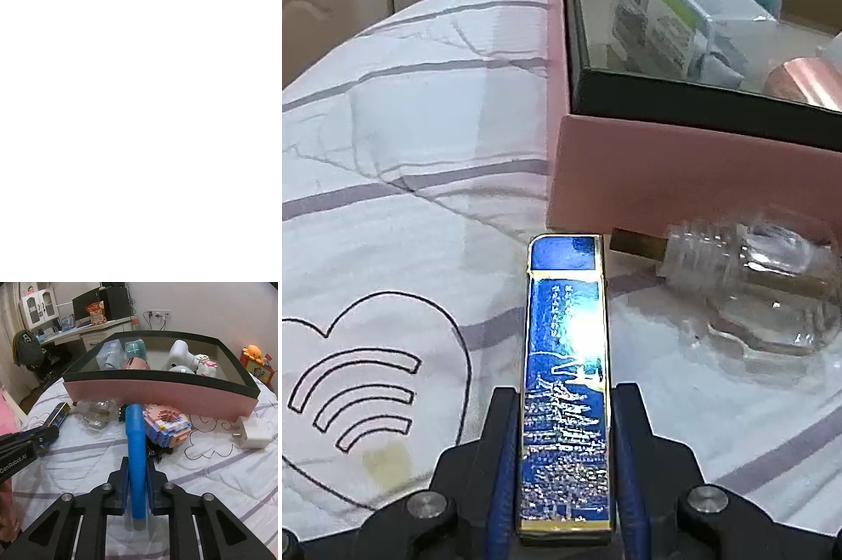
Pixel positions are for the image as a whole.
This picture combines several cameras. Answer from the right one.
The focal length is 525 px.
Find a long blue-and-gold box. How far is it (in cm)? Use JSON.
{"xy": [566, 321], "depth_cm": 12.4}
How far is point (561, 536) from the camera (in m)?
0.094
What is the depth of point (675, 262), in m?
0.150
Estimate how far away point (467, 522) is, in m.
0.074
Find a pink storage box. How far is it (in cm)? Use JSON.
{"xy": [742, 176], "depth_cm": 15.1}
